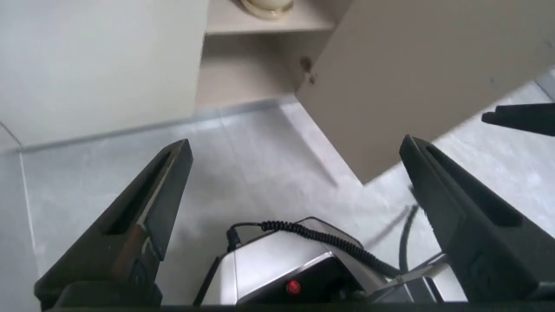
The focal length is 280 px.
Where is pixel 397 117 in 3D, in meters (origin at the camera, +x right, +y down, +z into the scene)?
(0.295, -0.102, 0.682)

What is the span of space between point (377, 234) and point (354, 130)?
0.416 metres

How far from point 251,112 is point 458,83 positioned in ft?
2.190

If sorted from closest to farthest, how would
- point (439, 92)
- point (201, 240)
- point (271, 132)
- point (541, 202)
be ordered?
point (439, 92) → point (201, 240) → point (271, 132) → point (541, 202)

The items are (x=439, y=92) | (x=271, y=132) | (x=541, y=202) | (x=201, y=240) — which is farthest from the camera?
(x=541, y=202)

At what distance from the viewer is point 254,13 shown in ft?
2.071

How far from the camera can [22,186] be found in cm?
66.4

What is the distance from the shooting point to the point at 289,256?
1.889 feet

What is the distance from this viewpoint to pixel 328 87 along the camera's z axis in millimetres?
816

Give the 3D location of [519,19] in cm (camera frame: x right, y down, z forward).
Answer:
(38.7, -22.3, 44.4)

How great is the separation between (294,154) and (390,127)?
392 millimetres

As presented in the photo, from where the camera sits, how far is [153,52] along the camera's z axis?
0.536m

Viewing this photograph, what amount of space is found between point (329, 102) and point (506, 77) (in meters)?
0.429

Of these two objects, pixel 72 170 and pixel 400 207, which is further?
pixel 400 207

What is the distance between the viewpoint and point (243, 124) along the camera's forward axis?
3.320ft

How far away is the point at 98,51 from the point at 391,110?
624 mm

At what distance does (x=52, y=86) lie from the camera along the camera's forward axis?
0.507 metres

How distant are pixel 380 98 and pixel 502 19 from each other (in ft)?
0.909

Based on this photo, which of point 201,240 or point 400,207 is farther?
point 400,207

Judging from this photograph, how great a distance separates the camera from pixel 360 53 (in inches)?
27.20

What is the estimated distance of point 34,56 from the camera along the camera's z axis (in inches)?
17.23

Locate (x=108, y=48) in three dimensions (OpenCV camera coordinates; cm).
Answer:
(-28.8, -19.1, 48.4)
